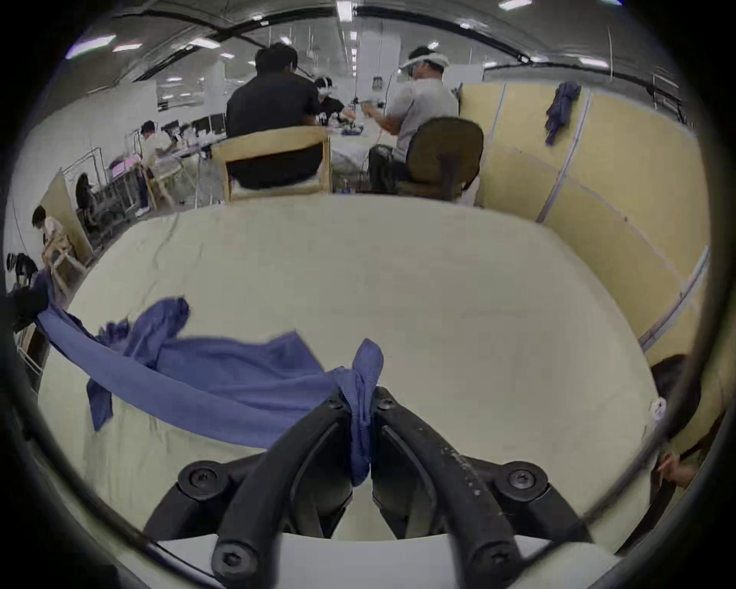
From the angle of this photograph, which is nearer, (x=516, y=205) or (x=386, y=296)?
(x=386, y=296)

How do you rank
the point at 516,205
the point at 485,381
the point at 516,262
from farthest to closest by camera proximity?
the point at 516,205
the point at 516,262
the point at 485,381

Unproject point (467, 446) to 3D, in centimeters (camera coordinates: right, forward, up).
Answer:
(12.3, 21.1, -18.9)

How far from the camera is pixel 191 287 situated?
14.08 inches

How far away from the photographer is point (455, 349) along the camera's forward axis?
31.0cm

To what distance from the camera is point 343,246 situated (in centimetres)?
47.1

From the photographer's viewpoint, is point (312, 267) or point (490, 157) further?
point (490, 157)

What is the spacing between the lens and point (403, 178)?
3.565 ft

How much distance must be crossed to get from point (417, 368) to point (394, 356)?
37 millimetres

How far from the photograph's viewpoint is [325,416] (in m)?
0.080

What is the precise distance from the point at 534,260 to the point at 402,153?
0.861m

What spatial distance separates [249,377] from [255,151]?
0.788m

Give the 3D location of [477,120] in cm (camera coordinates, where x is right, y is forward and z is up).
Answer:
(113.7, 160.1, 182.3)

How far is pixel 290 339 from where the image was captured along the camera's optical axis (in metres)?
0.297

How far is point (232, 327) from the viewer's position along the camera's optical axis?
1.011 feet

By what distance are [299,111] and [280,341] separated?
91.2cm

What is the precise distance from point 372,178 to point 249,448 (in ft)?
5.473

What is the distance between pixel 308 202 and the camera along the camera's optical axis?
24.91 inches

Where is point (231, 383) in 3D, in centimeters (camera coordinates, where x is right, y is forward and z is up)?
(-18.5, 24.1, -12.0)

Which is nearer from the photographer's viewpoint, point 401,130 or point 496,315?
point 496,315

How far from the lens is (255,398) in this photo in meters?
0.230

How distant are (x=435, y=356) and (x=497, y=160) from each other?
198.5cm

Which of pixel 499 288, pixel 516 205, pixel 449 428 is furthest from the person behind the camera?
pixel 516 205
